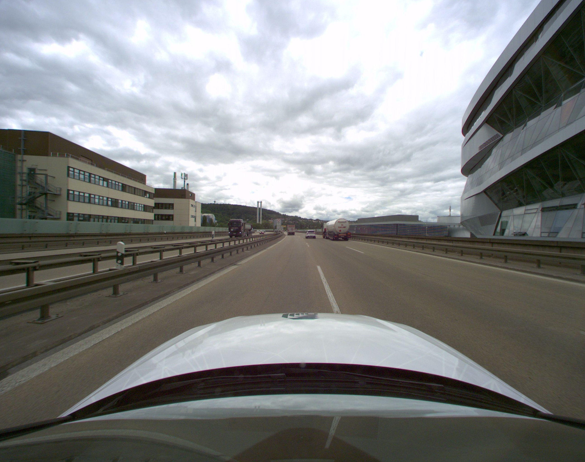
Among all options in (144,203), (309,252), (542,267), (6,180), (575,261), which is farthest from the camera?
(144,203)

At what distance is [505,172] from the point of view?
117 feet

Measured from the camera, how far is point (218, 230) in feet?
180

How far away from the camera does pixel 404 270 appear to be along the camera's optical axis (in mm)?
8299

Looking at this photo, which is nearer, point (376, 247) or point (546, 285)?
point (546, 285)

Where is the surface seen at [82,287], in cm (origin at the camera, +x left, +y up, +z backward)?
(367, -99, -394)

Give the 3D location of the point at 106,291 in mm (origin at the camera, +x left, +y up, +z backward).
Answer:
(4336, -1400, -5235)

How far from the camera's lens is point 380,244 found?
22.8 meters

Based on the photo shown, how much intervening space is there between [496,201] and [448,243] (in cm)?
3983

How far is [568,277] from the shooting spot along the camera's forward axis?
657 centimetres

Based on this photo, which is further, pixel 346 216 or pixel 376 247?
pixel 346 216

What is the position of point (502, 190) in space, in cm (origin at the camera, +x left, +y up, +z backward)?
(-3795, 715, -3877)

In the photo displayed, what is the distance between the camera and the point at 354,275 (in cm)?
751

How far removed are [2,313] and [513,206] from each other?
180 feet

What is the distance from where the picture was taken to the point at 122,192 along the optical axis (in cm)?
5642

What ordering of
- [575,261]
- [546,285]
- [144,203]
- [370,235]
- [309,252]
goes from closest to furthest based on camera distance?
[546,285] → [575,261] → [309,252] → [370,235] → [144,203]

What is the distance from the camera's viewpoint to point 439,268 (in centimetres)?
853

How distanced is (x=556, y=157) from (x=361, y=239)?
86.5 feet

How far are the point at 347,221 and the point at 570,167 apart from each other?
90.3ft

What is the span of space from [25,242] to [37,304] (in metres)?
18.2

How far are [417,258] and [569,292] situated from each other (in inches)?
254

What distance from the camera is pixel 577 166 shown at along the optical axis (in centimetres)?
2590

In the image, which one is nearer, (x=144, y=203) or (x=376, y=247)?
(x=376, y=247)
